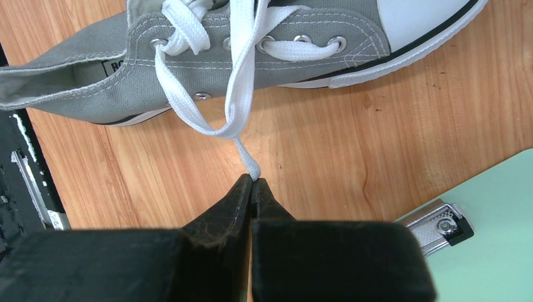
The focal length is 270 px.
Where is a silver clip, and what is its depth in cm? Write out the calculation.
Location: (439, 226)
Opposite edges: (424, 205), (446, 246)
Span in pixels = √((446 - 424)² + (246 - 205)²) = 47 px
Physical span ≈ 2.9 cm
Depth = focal length · physical span / span in pixels = 270 · 2.9 / 47 = 16.7 cm
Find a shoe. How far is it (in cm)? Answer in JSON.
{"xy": [197, 53], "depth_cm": 11.7}
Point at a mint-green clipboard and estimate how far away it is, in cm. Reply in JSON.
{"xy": [482, 268], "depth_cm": 17.6}
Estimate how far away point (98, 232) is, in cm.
3.4
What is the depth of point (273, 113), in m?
0.185
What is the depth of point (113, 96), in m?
0.142
